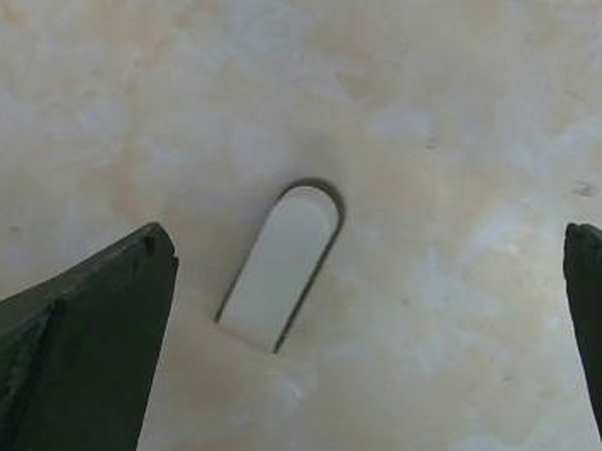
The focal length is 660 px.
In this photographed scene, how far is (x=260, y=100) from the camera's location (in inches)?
10.24

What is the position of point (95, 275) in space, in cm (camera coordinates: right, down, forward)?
(-3.4, 0.8, 11.7)

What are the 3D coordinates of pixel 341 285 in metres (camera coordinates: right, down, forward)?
(0.017, 0.024, 0.268)

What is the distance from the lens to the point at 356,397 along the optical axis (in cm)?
27.5

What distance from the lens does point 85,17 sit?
26.3cm

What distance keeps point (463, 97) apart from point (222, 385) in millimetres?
151

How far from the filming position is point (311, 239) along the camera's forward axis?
25.9 centimetres

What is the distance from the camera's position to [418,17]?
24.7 centimetres

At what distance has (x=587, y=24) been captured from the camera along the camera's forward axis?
240 mm

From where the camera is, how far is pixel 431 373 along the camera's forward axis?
270 mm

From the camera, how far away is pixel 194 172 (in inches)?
10.56

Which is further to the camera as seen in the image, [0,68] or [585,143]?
[0,68]

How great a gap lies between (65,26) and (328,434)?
195mm

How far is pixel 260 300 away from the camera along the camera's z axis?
0.26 meters

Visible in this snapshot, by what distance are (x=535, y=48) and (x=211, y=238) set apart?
0.15 metres

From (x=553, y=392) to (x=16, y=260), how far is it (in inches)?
8.82

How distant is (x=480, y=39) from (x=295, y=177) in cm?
9.0

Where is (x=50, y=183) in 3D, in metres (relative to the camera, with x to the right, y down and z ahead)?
(-0.100, -0.017, 0.276)

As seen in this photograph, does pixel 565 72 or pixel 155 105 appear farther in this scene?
pixel 155 105

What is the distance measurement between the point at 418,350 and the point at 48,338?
0.19 m
